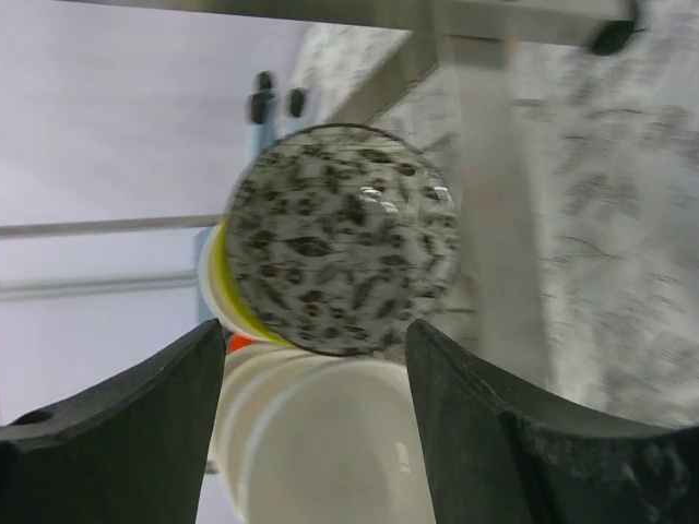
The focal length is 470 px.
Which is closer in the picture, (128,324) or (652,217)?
(652,217)

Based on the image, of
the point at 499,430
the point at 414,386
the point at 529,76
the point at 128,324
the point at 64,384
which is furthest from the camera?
the point at 128,324

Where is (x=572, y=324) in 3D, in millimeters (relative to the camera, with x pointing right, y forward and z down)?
(104, 226, 29)

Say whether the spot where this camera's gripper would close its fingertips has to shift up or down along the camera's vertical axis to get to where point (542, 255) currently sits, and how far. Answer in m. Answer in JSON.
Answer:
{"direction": "up", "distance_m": 0.023}

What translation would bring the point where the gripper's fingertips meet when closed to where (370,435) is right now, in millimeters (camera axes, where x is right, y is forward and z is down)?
(22, 84, 65)

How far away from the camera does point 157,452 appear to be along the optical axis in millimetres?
84

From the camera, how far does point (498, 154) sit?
260 mm

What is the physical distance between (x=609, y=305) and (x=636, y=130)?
72 mm

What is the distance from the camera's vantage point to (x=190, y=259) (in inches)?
39.88

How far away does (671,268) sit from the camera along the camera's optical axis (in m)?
0.185

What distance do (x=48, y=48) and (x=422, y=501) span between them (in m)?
0.533

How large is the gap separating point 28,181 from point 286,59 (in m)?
0.409

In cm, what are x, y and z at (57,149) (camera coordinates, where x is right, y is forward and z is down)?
(-38.6, 59.6, -15.0)

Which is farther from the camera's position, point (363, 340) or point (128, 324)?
point (128, 324)

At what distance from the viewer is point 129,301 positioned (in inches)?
39.26

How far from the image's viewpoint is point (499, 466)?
7.2 cm

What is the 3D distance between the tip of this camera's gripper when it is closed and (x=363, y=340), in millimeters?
107

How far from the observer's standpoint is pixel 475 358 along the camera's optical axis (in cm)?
10.6

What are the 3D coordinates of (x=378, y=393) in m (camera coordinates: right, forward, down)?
(0.014, 0.233, 0.065)

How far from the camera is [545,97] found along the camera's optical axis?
0.766ft

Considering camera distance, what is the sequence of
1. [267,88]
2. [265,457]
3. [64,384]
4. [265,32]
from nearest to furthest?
[265,457], [267,88], [265,32], [64,384]

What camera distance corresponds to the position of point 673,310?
185 mm

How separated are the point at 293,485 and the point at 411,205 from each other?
15.8 cm

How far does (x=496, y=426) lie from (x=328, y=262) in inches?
8.57

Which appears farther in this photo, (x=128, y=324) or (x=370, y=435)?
(x=128, y=324)

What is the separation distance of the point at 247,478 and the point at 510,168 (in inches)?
8.01

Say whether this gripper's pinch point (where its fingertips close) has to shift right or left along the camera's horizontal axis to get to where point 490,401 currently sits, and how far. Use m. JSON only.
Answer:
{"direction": "right", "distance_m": 0.035}
